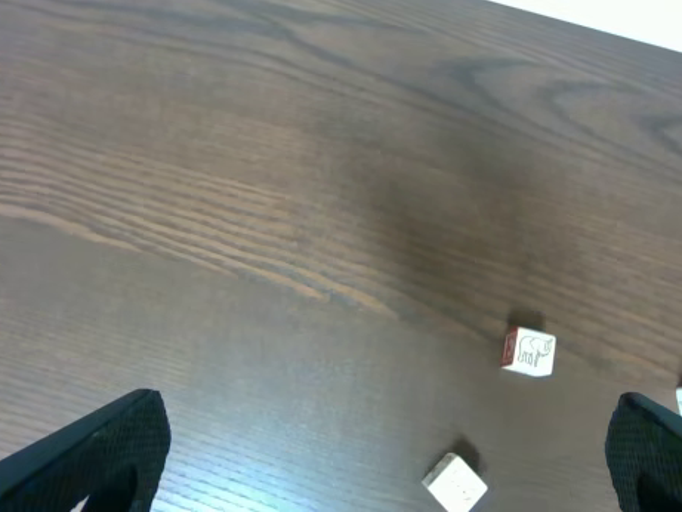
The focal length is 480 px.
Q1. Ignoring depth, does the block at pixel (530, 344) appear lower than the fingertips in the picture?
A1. no

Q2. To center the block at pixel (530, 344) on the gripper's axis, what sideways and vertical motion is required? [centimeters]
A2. 11 cm to the right, then 15 cm down

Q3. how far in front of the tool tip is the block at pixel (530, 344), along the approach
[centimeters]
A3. approximately 22 cm

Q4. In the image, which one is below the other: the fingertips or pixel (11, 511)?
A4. pixel (11, 511)

